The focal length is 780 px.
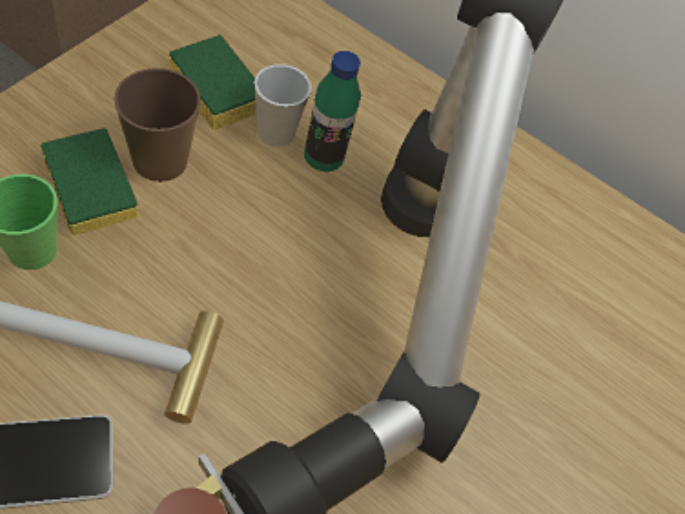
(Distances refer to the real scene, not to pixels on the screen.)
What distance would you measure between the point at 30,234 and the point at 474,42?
45.4 cm

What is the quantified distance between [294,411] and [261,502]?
0.18 meters

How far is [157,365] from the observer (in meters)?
0.75

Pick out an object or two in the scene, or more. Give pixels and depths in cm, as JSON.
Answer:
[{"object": "sponge", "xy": [90, 181], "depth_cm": 83.5}, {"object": "phone", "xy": [19, 465], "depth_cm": 68.5}]

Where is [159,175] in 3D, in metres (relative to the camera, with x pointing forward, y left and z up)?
(0.872, 0.207, 0.092)

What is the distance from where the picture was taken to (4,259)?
0.80 m

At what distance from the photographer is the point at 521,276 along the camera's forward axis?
2.950 feet

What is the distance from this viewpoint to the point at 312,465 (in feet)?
2.06

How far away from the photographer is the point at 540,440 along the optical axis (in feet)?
2.61

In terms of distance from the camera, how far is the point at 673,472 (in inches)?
31.54

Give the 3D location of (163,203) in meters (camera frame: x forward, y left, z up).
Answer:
(0.869, 0.202, 0.061)

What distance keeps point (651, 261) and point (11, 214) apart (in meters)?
0.72

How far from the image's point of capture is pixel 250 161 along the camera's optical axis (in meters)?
0.92

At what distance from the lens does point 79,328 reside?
0.74 meters
